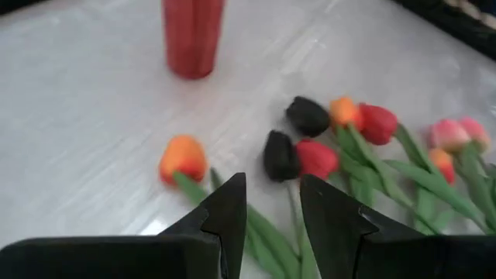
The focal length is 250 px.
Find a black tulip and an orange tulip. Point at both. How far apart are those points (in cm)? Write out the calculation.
Black tulip: at (307, 115), depth ≈ 24.9 cm
Orange tulip: at (183, 158), depth ≈ 19.7 cm
Difference across the image ≈ 11.6 cm
Depth difference = 24.9 - 19.7 = 5.2 cm
Total distance = √(difference across the image² + depth difference²) = √(11.6² + 5.2²) = 12.7 cm
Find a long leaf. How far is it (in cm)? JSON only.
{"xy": [428, 181], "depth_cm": 24.7}
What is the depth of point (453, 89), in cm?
37.8
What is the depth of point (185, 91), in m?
0.265
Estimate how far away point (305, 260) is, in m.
0.195
